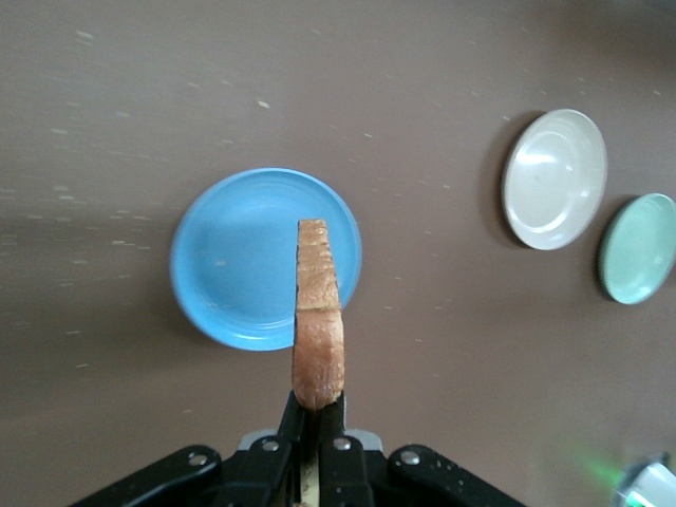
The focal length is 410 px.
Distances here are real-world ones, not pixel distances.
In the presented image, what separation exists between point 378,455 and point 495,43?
53.6 centimetres

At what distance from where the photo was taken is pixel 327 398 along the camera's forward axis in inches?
5.47

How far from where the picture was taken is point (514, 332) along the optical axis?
65.2 cm

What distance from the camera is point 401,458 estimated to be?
4.26 inches

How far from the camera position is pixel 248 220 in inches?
16.71

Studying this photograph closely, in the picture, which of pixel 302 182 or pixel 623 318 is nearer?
pixel 302 182

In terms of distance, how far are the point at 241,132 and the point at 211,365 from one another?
0.255 m

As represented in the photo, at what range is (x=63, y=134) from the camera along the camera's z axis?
1.146 ft

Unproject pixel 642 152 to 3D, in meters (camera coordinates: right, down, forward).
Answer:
(0.502, -0.175, 0.675)

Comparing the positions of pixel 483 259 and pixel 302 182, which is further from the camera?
pixel 483 259

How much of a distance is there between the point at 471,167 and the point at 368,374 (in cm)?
30.8

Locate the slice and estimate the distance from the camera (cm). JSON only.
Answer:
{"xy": [318, 313], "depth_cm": 14.1}

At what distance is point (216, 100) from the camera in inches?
15.46

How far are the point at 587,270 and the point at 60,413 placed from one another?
76.7 centimetres

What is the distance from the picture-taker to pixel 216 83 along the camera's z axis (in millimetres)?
389

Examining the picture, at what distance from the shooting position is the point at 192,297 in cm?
41.2

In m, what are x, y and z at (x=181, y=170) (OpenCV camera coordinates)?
(-0.155, -0.085, 0.395)

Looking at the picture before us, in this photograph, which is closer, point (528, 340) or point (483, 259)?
point (483, 259)
